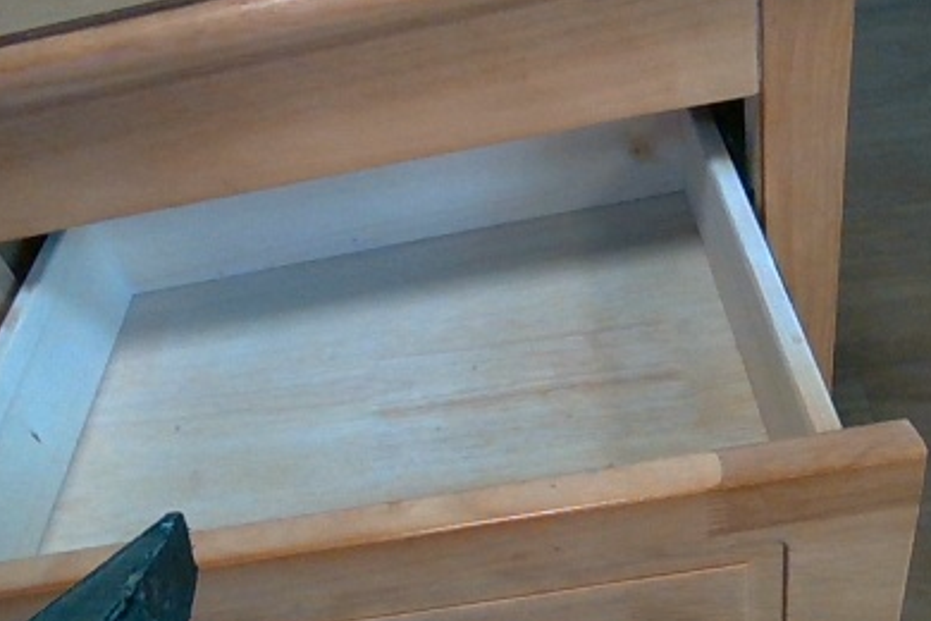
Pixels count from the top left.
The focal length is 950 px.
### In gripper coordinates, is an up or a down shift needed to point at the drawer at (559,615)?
down

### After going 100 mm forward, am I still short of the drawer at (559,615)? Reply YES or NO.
YES

